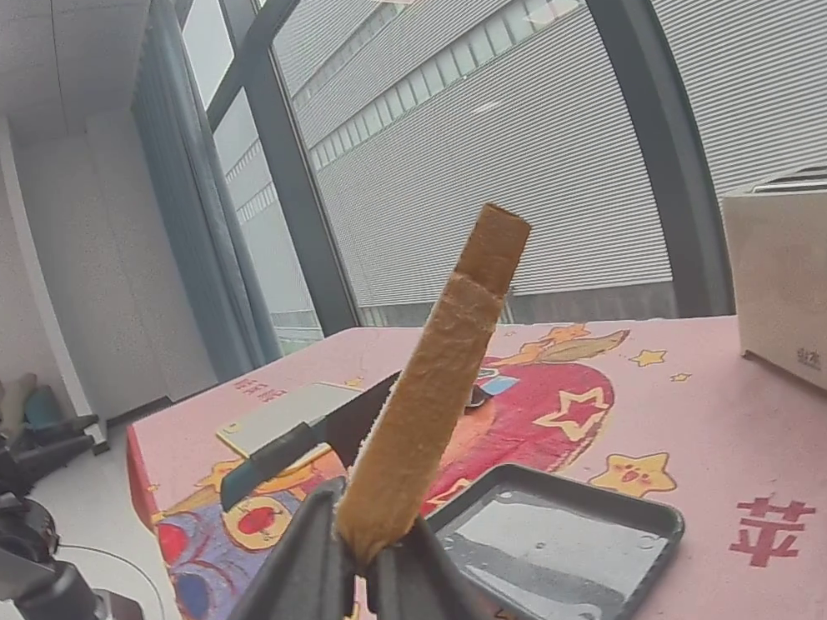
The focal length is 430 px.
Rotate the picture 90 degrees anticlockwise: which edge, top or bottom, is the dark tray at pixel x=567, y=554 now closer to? top
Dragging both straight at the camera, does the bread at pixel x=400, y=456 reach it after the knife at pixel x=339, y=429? no
